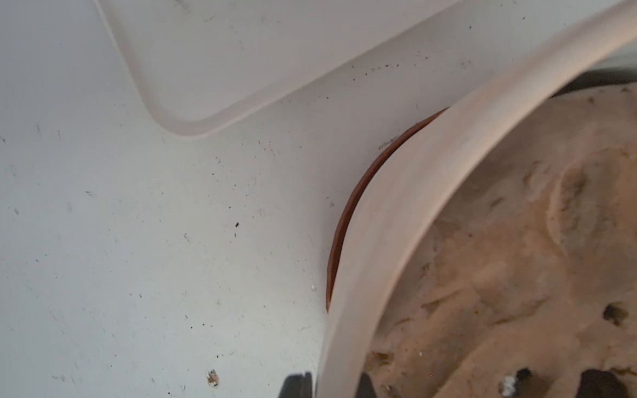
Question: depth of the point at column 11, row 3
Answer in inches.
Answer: 8.1in

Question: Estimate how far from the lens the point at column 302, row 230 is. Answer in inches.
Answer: 8.4in

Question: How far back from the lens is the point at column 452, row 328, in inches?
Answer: 4.5in

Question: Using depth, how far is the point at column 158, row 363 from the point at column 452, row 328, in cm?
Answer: 19.2cm

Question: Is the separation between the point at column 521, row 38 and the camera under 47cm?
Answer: yes

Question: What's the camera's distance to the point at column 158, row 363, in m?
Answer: 0.230m

